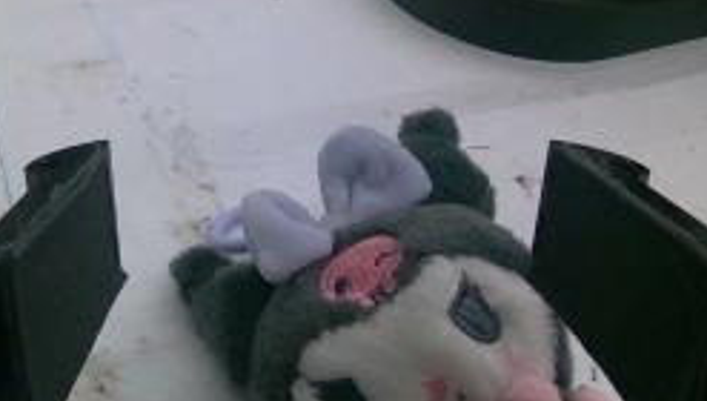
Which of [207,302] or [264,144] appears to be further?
[264,144]

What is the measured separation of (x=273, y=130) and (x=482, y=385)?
140 millimetres

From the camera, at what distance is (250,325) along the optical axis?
149 millimetres

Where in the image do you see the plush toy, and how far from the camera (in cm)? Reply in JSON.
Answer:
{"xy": [425, 376], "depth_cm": 11.9}

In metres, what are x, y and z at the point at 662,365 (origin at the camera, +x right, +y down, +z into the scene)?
(0.038, 0.021, 0.084)

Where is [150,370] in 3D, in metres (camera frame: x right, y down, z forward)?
(-0.053, 0.044, 0.158)

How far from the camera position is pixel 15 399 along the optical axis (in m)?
0.069

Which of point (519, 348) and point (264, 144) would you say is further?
point (264, 144)

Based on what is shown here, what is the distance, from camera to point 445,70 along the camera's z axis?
0.937ft

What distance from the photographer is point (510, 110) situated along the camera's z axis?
27.1 cm

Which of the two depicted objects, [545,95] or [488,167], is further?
[545,95]

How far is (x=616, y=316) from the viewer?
0.092 m

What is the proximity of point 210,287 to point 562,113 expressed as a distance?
182 millimetres

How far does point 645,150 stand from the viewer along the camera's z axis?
0.268 meters

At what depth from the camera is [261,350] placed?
133mm

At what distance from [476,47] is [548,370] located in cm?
21.0

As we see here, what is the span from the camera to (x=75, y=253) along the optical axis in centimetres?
8.1

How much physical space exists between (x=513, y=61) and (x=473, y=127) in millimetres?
63
